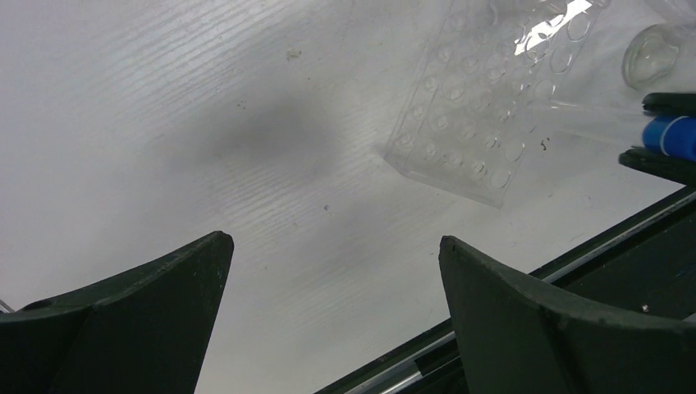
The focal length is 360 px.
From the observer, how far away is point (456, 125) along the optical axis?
0.791ft

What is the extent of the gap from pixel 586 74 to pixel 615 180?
99 millimetres

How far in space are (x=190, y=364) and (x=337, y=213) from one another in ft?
0.479

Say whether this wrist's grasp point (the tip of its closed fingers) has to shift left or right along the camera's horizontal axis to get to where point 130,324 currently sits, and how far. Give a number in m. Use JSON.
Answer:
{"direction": "left", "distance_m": 0.045}

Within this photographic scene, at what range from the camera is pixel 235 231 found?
23.4cm

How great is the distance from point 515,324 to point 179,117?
0.641ft

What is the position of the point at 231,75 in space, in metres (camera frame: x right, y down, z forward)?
(-0.064, -0.071, 0.199)

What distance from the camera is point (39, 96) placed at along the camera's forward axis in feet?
0.600

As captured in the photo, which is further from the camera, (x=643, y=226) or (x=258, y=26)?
(x=643, y=226)

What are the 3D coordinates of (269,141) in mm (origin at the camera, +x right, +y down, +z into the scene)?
(-47, -37, 217)

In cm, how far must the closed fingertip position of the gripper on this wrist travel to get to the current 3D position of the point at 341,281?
12.6

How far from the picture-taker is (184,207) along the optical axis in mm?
221

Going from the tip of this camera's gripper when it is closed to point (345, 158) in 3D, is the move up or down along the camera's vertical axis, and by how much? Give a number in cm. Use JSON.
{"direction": "up", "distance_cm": 4.5}

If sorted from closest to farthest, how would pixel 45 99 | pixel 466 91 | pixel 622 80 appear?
pixel 45 99
pixel 466 91
pixel 622 80

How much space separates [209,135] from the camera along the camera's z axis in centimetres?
20.8

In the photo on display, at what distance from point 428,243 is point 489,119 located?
10.0 centimetres

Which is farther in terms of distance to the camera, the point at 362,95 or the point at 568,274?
the point at 568,274

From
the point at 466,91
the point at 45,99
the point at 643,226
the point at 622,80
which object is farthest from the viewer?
the point at 643,226

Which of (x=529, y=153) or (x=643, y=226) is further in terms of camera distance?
(x=643, y=226)

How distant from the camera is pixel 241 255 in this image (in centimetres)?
24.1

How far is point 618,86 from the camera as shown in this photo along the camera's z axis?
10.14 inches

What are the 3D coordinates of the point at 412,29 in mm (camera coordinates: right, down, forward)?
(40, -103, 212)

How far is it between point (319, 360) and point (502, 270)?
9.19 inches

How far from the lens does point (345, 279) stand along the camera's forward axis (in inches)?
10.52

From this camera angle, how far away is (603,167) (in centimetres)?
28.3

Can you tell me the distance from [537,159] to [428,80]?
4.32 inches

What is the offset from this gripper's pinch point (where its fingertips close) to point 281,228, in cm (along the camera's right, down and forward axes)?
(-3.8, 0.1, 9.1)
